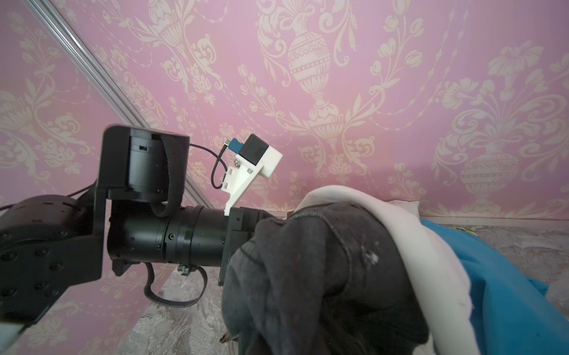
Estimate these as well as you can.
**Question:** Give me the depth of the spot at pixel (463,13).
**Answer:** ~26.3 centimetres

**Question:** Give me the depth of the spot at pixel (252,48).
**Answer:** ~39.0 centimetres

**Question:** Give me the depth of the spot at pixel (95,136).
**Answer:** ~57.1 centimetres

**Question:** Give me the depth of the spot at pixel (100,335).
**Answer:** ~55.7 centimetres

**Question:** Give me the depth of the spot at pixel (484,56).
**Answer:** ~28.2 centimetres

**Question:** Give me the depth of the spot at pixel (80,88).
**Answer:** ~54.9 centimetres

